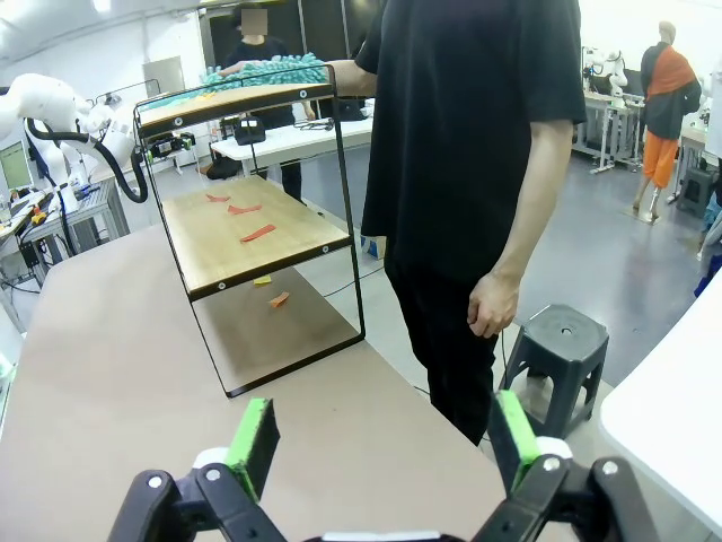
The estimated distance from the black stool at pixel <553, 340> to point <155, 75> is 237.6 inches.
Relative to the camera, point <662, 113> is deeper than the black stool at pixel <553, 340> by 35.5 inches.
Measured from the camera, point <520, 108> is 20.2 inches away.
